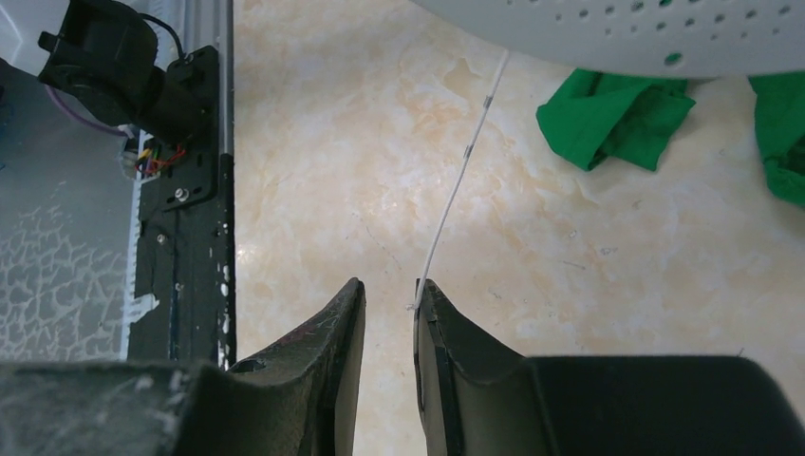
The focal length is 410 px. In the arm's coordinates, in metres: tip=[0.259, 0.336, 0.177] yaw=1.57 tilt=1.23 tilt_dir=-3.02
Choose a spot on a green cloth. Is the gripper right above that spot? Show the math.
Green cloth: at (610, 116)
Spot straight below the gripper: (466, 330)
Offset right in the picture ≈ 0.108 m
Offset up in the picture ≈ 0.126 m
Picture right, in the arm's axes = (cos(yaw), sin(yaw)) = (cos(1.57), sin(1.57)) = (0.001, 1.000)
Picture up, in the arm's axes = (-sin(yaw), cos(yaw)) = (-1.000, 0.001)
Move = offset right × picture right + offset up × picture up = 0.108 × (0.001, 1.000) + 0.126 × (-1.000, 0.001) = (-0.126, 0.108) m
Goal = tip + move = (0.259, 0.336) + (-0.126, 0.108) = (0.133, 0.444) m
Length of the move = √((-0.126)² + 0.108²) = 0.166 m
Lined up (within 0.02 m)? 0.166 ≥ 0.02, so no
